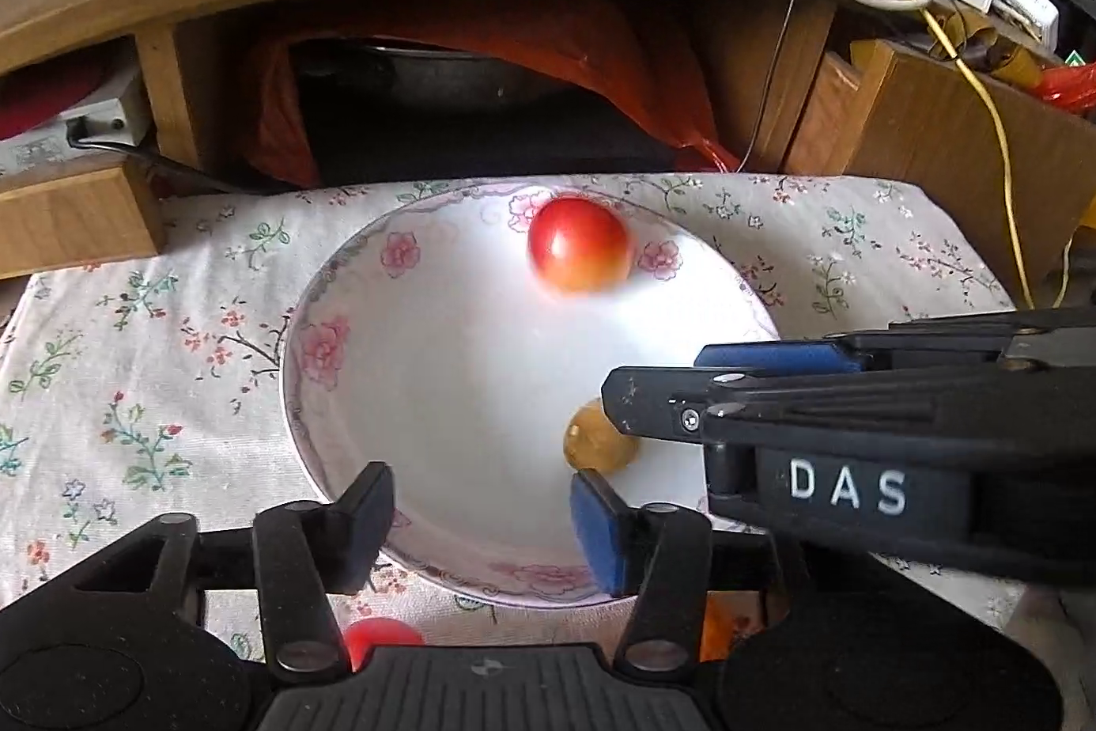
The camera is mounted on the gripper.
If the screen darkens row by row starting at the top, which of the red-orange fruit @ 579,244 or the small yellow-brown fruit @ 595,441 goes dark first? The red-orange fruit.
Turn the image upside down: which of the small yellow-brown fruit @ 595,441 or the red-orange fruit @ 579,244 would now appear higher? The small yellow-brown fruit.
